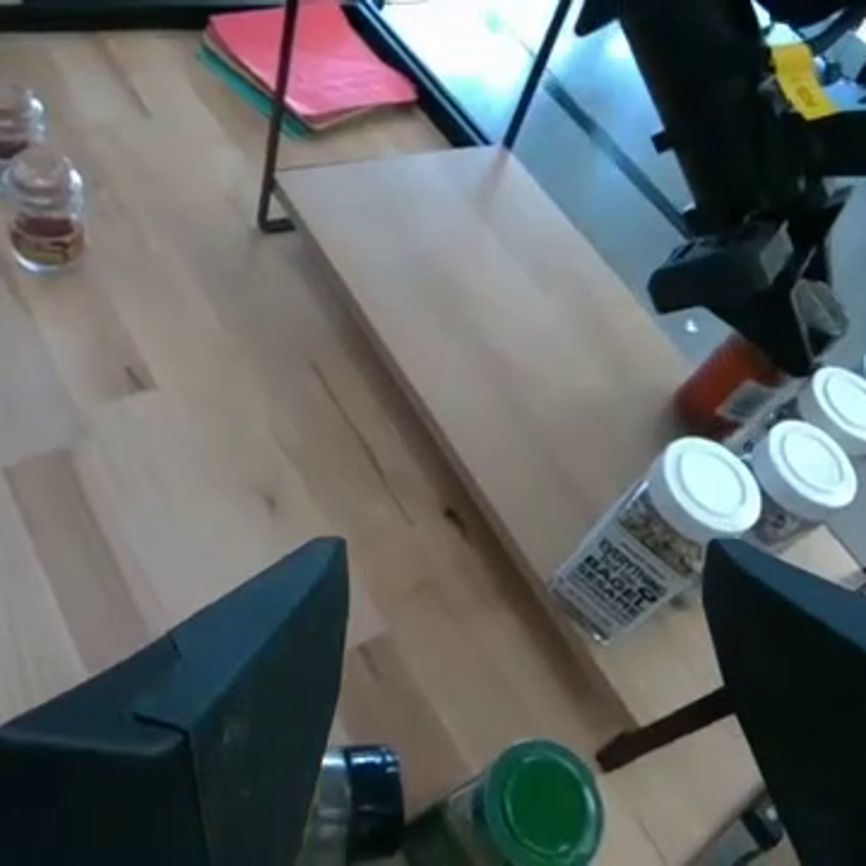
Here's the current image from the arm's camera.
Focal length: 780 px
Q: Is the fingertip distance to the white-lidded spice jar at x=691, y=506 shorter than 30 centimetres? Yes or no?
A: yes
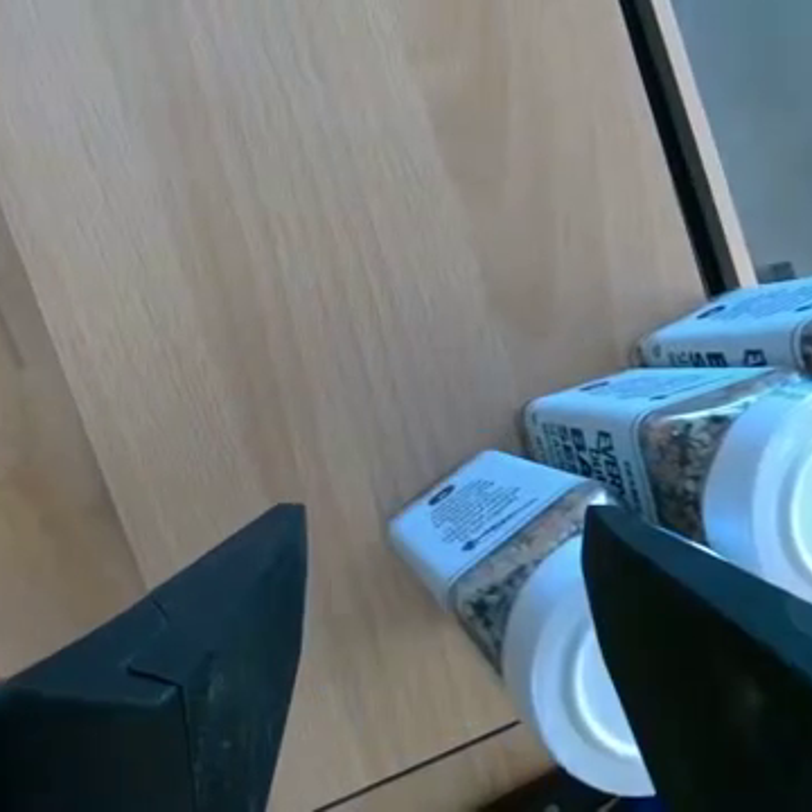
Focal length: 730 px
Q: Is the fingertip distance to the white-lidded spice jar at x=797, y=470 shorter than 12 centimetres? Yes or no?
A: yes
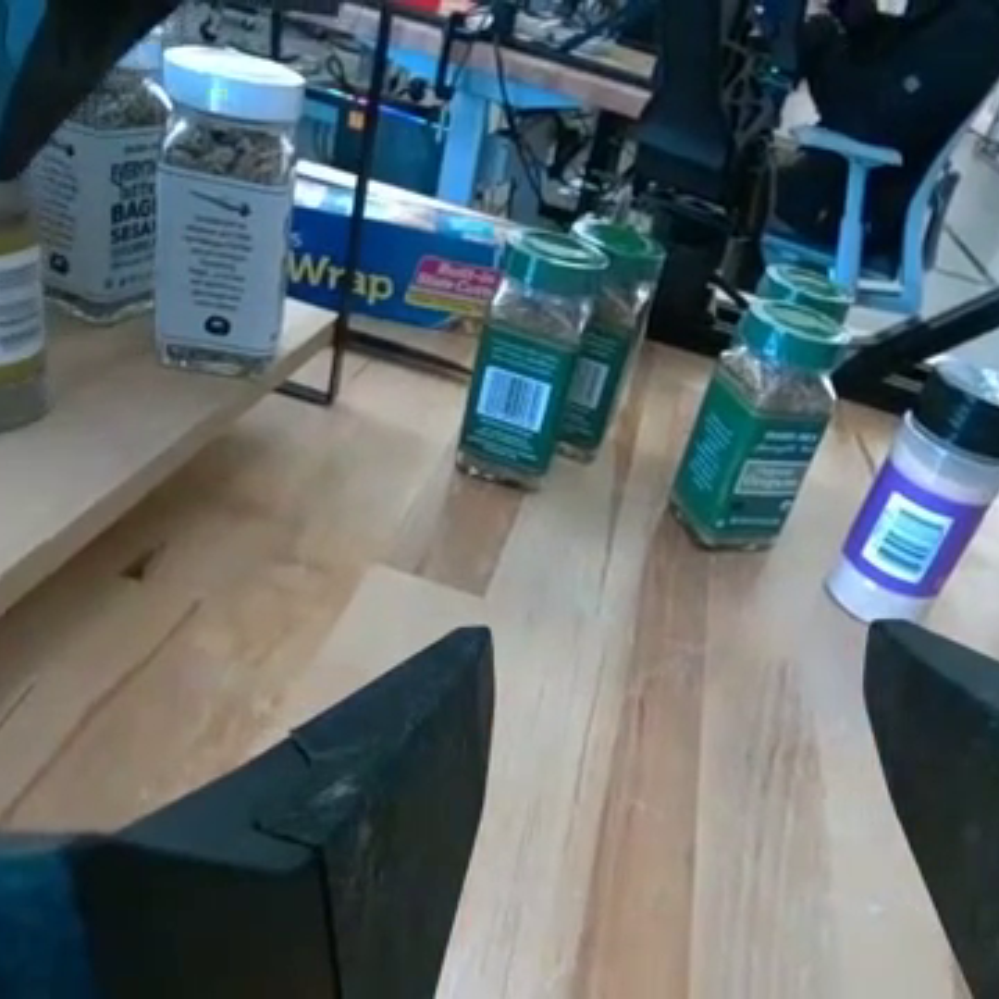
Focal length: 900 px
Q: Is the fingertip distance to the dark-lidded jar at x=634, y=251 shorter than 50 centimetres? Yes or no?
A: yes
